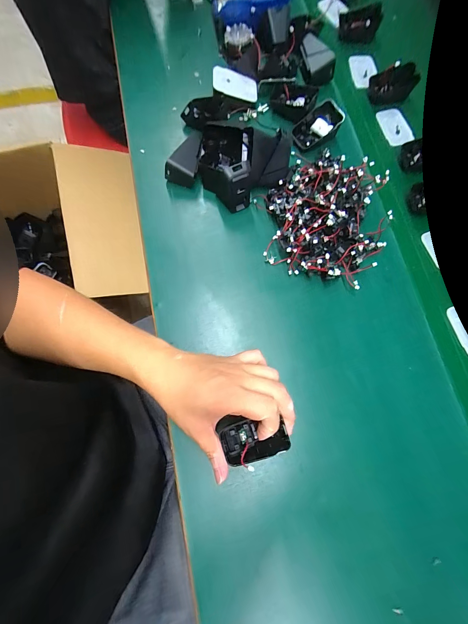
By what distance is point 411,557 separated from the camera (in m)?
0.318

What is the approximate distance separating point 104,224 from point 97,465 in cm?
56.5

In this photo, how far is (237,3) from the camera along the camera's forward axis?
17.82 inches

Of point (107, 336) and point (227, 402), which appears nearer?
point (227, 402)

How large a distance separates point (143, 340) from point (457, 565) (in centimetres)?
41.4

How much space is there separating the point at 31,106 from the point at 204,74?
1164 millimetres

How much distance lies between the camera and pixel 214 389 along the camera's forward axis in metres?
0.285

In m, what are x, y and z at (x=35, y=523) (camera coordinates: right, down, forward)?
(-0.137, 0.146, 0.202)

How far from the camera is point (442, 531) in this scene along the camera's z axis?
1.051 ft

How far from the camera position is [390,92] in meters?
0.464

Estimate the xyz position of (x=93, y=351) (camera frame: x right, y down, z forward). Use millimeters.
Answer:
(-151, 42, 312)

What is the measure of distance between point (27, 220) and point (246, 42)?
625 millimetres

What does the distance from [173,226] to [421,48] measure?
1171 mm

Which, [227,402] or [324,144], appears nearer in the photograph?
[227,402]

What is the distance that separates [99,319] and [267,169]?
0.291 meters

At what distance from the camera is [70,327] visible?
311mm

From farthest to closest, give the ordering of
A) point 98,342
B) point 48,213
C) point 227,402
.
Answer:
1. point 48,213
2. point 98,342
3. point 227,402

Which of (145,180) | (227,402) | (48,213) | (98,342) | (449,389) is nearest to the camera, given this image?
(227,402)

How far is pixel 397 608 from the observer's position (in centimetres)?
30.0

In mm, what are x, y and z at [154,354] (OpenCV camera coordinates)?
(-86, 47, 317)

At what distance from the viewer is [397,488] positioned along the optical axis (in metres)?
0.344

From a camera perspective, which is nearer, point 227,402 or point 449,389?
point 227,402

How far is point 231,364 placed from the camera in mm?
325
